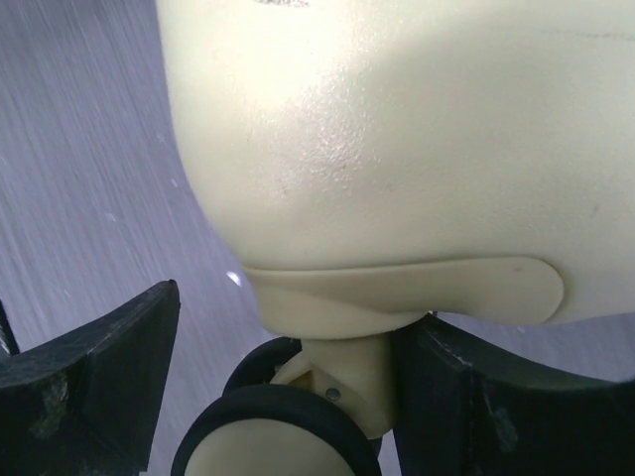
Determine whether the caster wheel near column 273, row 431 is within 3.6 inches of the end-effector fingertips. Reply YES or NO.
YES
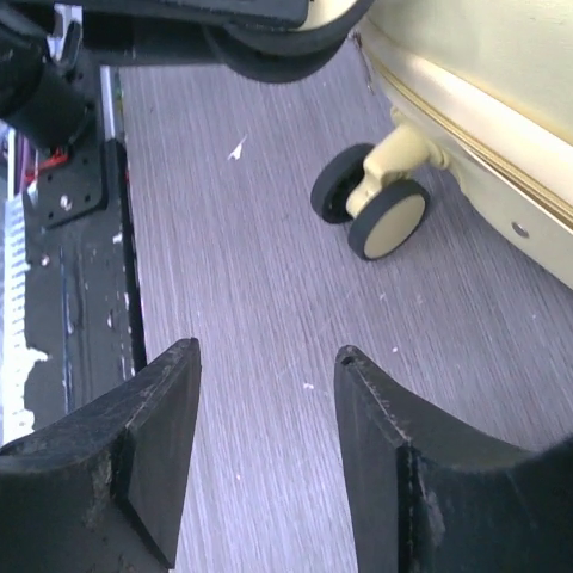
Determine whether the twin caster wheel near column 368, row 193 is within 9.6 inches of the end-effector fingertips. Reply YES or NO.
YES
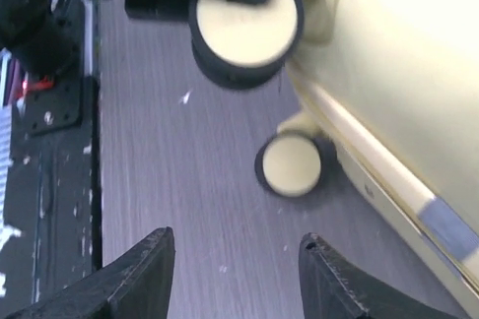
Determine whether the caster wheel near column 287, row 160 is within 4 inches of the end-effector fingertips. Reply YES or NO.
NO
